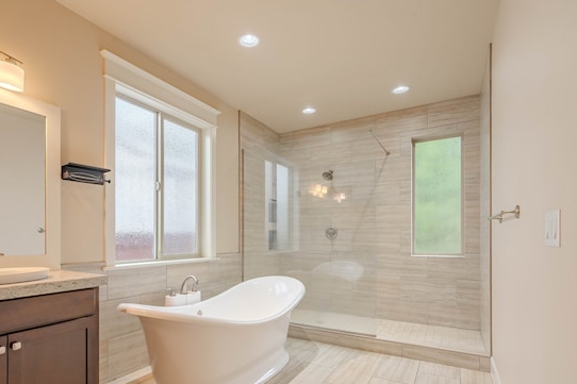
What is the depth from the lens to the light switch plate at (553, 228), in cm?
108.8
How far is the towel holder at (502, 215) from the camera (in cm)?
163.0
